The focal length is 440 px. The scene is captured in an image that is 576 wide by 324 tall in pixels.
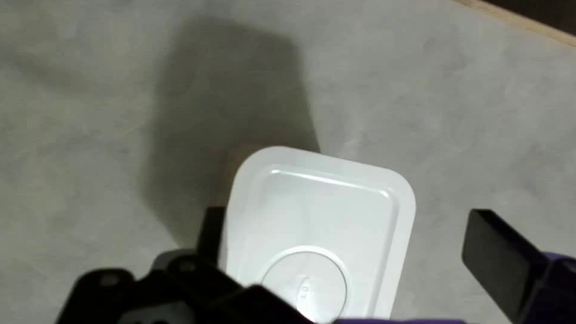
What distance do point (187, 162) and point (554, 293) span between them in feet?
1.074

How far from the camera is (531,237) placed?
1.508 ft

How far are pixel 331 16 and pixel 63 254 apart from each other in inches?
12.51

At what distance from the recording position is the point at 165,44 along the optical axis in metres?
0.376

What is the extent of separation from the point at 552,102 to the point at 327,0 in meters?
0.245

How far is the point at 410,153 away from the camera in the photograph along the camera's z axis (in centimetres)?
42.5

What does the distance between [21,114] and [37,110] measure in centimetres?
1.3

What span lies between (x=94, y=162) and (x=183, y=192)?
0.081m

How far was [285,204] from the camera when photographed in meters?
0.237

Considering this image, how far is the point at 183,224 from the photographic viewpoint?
39.5 cm

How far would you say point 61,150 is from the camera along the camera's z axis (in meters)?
0.369

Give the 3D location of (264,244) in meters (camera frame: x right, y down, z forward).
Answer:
(-0.013, 0.045, 0.239)

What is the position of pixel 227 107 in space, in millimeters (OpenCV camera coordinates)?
(-54, -48, 391)

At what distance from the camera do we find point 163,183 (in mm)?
388

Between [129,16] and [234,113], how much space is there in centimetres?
11.9

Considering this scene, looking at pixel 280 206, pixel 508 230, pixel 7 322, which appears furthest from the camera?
pixel 7 322

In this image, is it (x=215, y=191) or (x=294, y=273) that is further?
(x=215, y=191)

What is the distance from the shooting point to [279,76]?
39.6cm

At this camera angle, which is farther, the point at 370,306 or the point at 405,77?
the point at 405,77

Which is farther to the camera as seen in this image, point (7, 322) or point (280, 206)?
point (7, 322)

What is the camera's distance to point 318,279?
0.800ft

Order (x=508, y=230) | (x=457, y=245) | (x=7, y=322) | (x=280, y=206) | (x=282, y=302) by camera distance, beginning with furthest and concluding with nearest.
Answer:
(x=457, y=245), (x=7, y=322), (x=280, y=206), (x=508, y=230), (x=282, y=302)

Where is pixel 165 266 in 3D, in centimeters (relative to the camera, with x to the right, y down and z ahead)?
(-3.2, 2.7, 11.3)
